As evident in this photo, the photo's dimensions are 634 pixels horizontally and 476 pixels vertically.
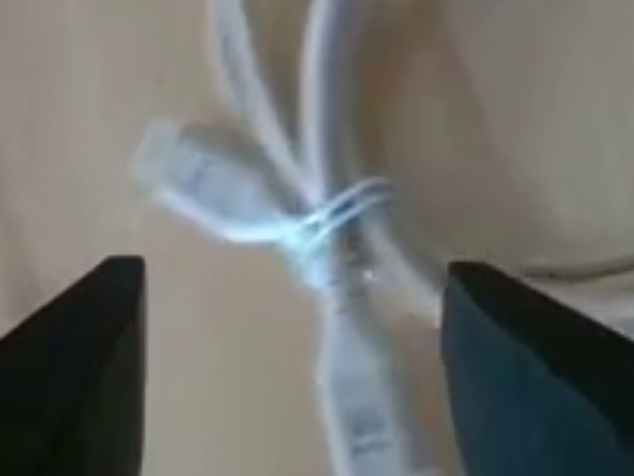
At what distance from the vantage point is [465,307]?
98 mm

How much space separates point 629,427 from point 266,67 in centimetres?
17.8

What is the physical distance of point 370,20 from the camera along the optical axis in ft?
0.806

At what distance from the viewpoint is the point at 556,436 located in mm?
82

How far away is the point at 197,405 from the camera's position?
0.804 ft

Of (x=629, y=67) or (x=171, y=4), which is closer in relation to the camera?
(x=629, y=67)

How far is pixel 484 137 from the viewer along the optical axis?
0.762ft

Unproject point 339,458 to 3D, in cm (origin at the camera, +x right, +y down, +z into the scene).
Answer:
(0.4, 4.4, 21.2)

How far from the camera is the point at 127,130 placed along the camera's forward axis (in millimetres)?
265

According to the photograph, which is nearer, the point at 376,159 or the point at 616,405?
the point at 616,405

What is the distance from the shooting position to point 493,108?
0.232 meters

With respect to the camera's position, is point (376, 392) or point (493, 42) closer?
point (376, 392)

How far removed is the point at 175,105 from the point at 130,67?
18 mm

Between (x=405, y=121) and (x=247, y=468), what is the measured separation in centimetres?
8.7

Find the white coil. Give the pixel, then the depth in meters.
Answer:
[622,45], 0.225 meters

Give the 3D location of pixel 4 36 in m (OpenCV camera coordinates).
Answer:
(-0.091, -0.058, 0.285)

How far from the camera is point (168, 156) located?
246 mm

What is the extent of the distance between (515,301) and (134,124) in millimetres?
183
